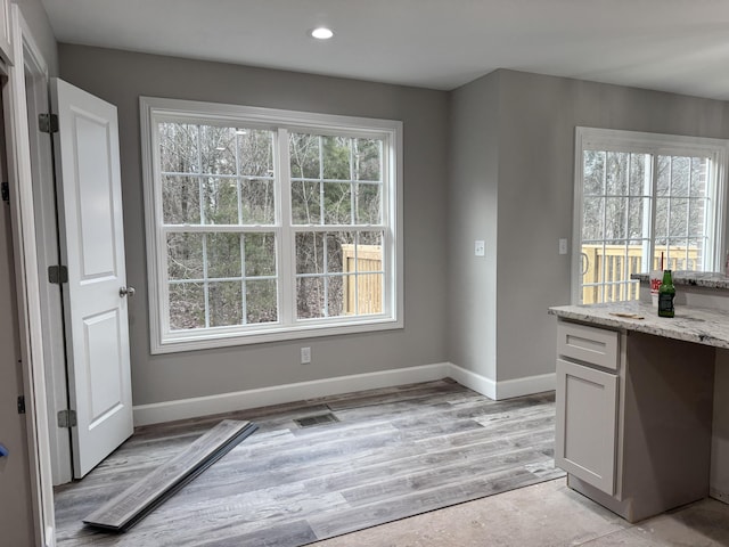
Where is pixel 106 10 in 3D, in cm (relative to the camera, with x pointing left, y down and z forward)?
(135, -137, 262)

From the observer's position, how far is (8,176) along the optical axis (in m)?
1.74

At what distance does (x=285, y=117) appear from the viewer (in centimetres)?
365

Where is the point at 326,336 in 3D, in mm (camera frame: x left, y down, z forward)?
(298, 493, 3918)

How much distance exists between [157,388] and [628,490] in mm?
2852

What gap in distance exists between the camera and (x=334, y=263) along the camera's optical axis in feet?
13.1

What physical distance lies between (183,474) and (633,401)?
2228mm

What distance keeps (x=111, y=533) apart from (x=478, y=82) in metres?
3.66

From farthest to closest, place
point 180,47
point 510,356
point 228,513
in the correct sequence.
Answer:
point 510,356 > point 180,47 > point 228,513

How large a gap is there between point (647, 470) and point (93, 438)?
2818 mm

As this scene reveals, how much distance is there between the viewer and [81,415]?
2.67m

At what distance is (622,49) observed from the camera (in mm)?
3283

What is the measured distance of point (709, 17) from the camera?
2809 mm

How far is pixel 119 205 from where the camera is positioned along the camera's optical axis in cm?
305

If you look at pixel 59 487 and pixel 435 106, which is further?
pixel 435 106

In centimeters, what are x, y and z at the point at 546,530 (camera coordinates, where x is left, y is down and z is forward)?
(-80, 113, 220)

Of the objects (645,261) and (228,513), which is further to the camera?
(645,261)

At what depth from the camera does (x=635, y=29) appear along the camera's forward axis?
296 cm

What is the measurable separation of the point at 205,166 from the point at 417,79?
5.68 ft

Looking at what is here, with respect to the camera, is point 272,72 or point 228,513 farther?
point 272,72

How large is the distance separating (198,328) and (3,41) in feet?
7.37

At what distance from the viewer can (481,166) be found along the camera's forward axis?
3.85m

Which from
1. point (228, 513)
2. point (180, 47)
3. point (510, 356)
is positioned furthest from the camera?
point (510, 356)
